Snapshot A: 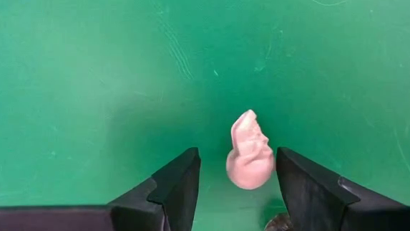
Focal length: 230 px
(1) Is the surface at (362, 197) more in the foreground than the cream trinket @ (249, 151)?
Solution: Yep
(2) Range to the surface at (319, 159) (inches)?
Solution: 4.7
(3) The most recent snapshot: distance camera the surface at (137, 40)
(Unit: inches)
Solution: 4.8
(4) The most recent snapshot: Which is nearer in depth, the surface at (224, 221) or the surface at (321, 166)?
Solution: surface at (321, 166)
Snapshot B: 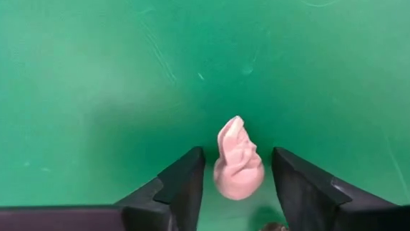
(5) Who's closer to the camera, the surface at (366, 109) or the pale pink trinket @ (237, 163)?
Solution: pale pink trinket @ (237, 163)
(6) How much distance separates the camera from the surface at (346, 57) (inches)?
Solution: 4.5
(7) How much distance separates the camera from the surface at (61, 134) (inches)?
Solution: 4.6
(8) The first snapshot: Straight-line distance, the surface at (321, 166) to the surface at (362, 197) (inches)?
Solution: 0.9
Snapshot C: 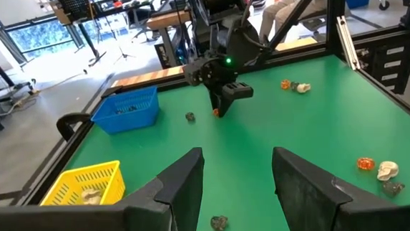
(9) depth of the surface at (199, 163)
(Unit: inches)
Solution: 3.6
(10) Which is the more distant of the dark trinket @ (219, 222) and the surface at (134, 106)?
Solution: surface at (134, 106)
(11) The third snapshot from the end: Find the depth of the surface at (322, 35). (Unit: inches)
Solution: 4.7
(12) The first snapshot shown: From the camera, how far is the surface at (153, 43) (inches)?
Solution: 4.8
